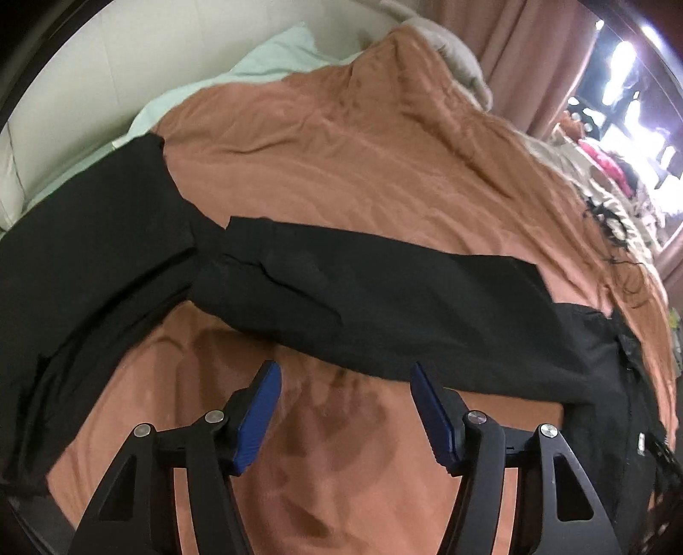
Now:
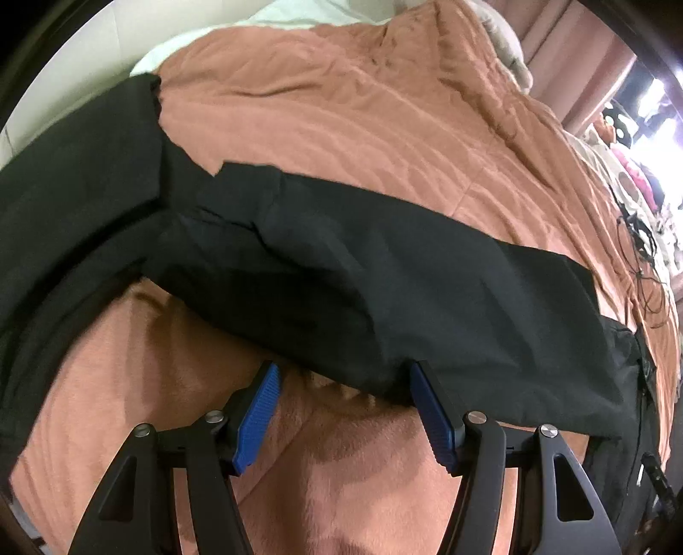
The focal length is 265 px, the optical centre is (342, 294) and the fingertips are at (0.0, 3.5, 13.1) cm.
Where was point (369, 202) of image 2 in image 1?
[340, 239]
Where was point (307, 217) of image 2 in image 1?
[296, 255]
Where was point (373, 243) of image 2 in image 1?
[346, 270]
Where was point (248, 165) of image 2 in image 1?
[248, 218]
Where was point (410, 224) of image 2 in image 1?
[370, 251]
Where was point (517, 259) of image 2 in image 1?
[467, 267]
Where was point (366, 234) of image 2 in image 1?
[341, 264]
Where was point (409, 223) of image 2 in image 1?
[368, 250]
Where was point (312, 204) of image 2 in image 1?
[298, 245]
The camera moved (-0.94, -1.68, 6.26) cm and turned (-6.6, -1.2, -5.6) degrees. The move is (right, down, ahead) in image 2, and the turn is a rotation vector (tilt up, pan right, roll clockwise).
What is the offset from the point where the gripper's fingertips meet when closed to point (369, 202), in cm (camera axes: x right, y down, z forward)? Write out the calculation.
Match in image 1: (340, 239)
Lens distortion: too large to triangulate
Depth by eye ≈ 17.0 cm
Right of the camera ≈ 1.8 cm
Down from the camera ≈ -6.2 cm
Offset = (right, down, depth) - fingertips = (1.8, -6.2, 17.0) - (0.0, 3.5, 13.1) = (1.8, -9.7, 3.9) cm
Between the fingers? no
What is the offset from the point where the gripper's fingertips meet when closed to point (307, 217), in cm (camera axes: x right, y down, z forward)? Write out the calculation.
Match in image 1: (296, 255)
Lens distortion: small
With the camera's turn undone = (296, 255) rotated by (6.6, 1.2, 5.6) degrees = (306, 219)
Disparity in y = 219 - 217 = 2 px, too small to triangulate
Depth by eye ≈ 13.7 cm
Right of the camera = (x - centre x) * depth / focal length = (307 - 342) * 13.7 / 265 = -1.8 cm
Down from the camera = (y - centre y) * depth / focal length = (217 - 294) * 13.7 / 265 = -4.0 cm
Offset = (right, down, depth) - fingertips = (-1.8, -4.0, 13.7) - (0.0, 3.5, 13.1) = (-1.8, -7.5, 0.6) cm
Between the fingers? no
